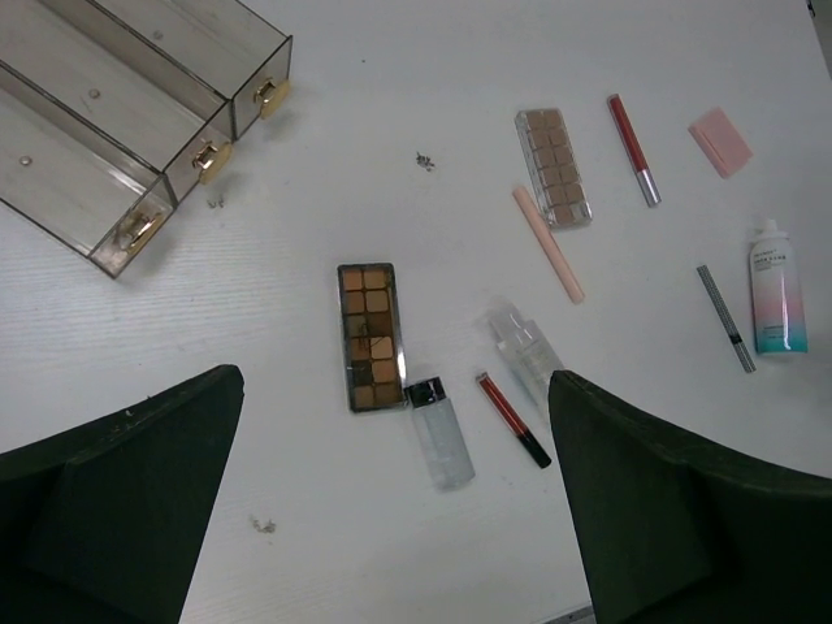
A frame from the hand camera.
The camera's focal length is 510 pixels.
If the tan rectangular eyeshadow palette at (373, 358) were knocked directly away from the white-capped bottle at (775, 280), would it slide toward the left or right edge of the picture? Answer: left
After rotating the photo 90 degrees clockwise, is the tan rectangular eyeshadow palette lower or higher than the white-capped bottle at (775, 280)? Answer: higher
